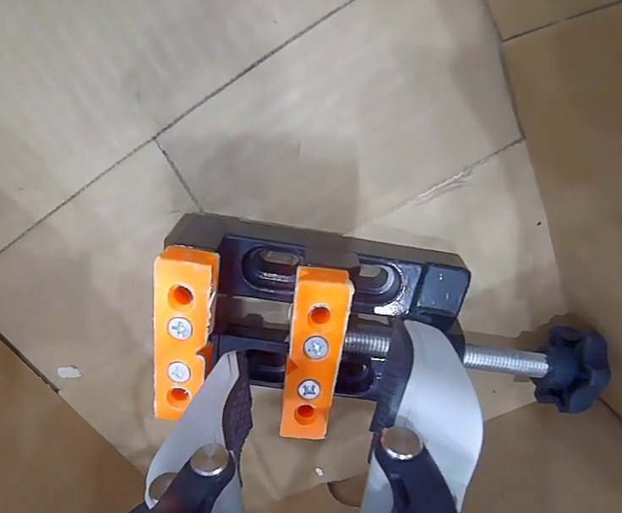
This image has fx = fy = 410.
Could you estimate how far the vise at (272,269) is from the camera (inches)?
6.0
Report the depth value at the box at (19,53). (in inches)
5.6
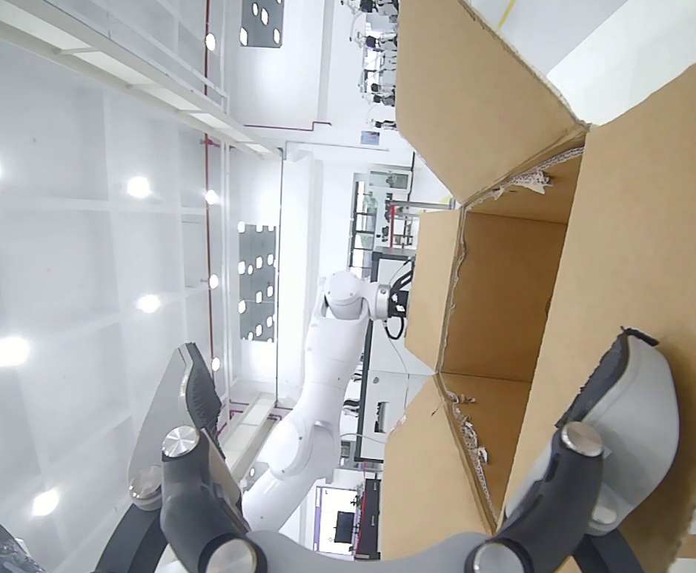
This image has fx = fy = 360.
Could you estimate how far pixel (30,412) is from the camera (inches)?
136.6
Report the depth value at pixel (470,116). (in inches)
9.7
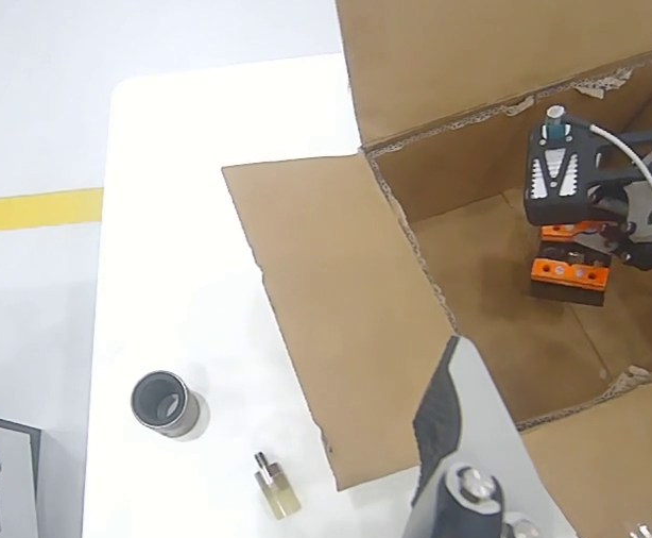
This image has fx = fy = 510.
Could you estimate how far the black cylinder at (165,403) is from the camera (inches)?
16.4
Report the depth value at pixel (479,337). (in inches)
21.1
